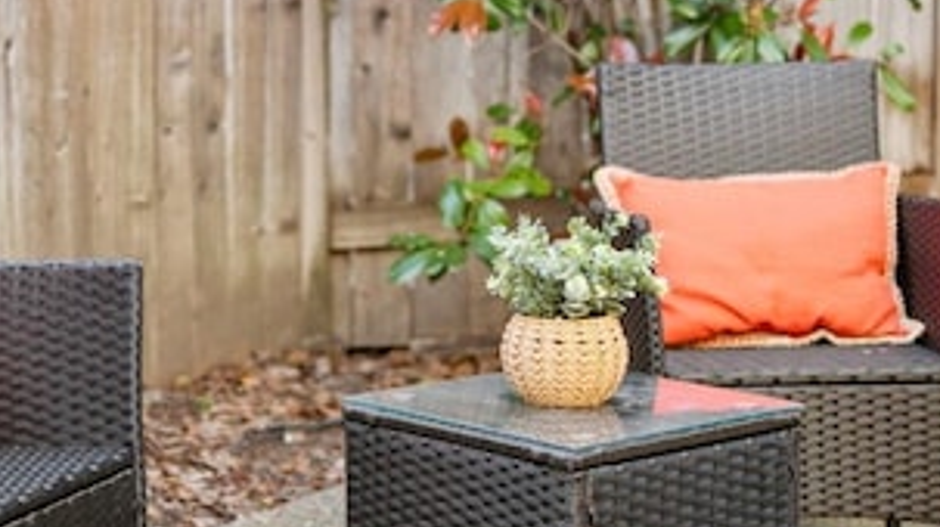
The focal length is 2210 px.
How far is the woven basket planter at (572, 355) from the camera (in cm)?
268.0
